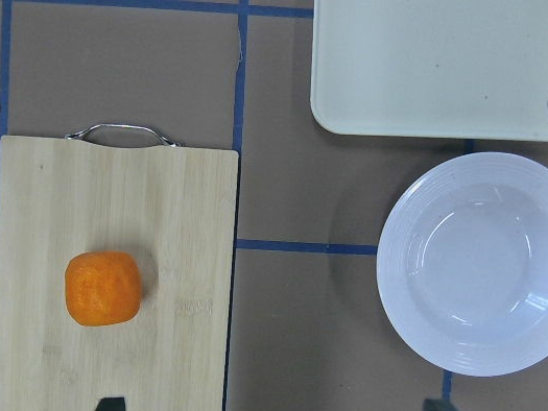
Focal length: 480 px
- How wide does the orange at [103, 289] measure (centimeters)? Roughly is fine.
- 7 cm
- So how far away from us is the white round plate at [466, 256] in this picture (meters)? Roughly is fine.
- 0.51 m
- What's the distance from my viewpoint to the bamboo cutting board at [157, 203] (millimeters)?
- 503 mm
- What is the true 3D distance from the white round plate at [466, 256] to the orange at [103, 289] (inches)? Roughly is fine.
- 15 in
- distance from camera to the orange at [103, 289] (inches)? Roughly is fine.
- 18 in
